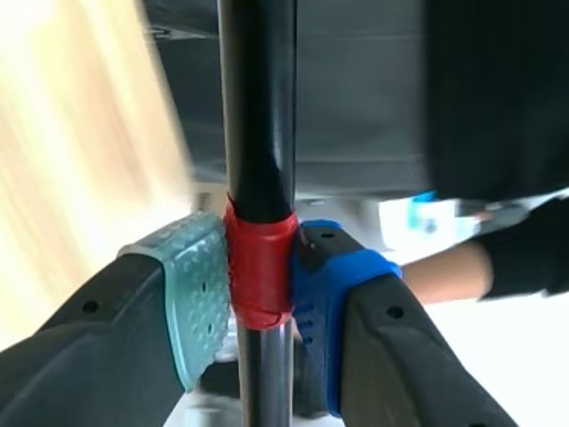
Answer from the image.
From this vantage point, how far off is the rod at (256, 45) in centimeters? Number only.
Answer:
9.9
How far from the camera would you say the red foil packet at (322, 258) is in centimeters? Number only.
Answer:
can't see any red foil packet
